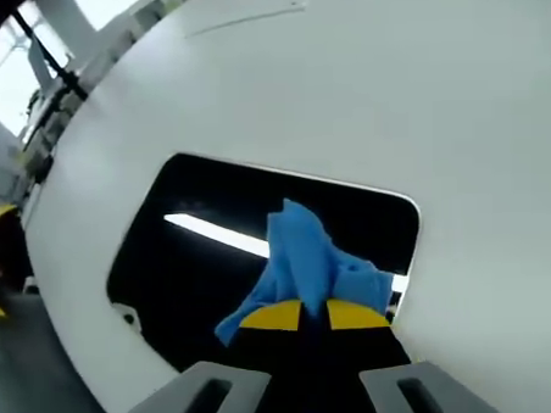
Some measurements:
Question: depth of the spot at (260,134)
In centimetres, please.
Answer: 21.2 centimetres

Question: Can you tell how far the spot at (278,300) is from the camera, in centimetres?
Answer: 11.8 centimetres

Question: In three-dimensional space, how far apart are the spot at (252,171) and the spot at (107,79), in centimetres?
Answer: 74.5 centimetres

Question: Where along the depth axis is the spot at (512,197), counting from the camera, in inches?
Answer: 4.4 inches

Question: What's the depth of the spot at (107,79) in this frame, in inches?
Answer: 23.7 inches

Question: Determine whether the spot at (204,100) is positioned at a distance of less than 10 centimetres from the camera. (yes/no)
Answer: No

